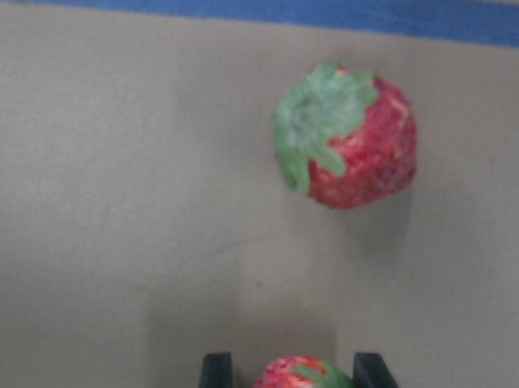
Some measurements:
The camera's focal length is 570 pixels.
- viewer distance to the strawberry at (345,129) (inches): 4
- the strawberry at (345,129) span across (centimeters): 3
